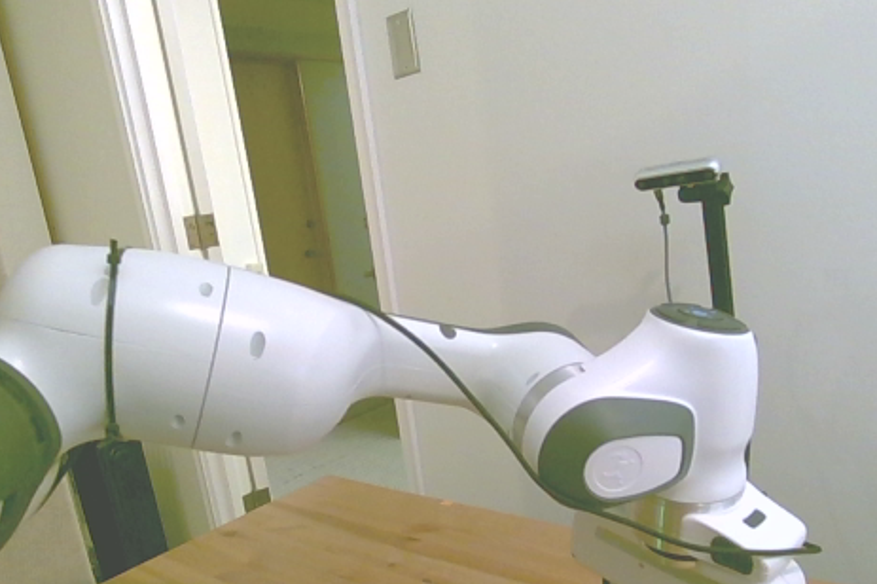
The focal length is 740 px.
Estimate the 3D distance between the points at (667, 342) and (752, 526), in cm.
15.2
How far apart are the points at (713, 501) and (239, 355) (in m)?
0.346
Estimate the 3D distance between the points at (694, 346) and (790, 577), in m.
0.187
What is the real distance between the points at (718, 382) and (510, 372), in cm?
14.4
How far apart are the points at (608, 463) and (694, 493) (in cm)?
9.2
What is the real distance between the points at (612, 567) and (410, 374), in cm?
25.3
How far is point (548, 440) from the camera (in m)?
0.477
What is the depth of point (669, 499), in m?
0.533
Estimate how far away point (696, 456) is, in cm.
49.9
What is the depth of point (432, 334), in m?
0.541
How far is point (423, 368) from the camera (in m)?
0.543
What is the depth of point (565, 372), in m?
0.506
